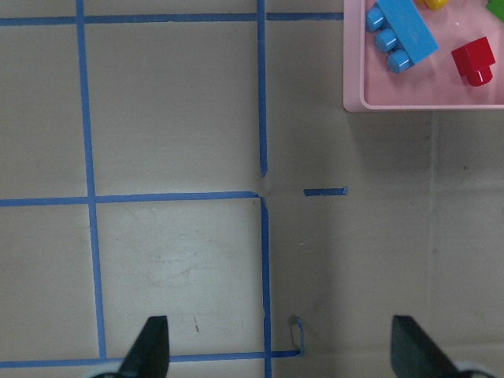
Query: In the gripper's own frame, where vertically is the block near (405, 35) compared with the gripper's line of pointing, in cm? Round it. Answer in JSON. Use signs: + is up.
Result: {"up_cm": 22}
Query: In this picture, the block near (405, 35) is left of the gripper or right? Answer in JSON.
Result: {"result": "right"}
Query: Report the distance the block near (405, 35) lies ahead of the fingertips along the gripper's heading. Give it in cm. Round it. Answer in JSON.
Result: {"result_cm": 33}
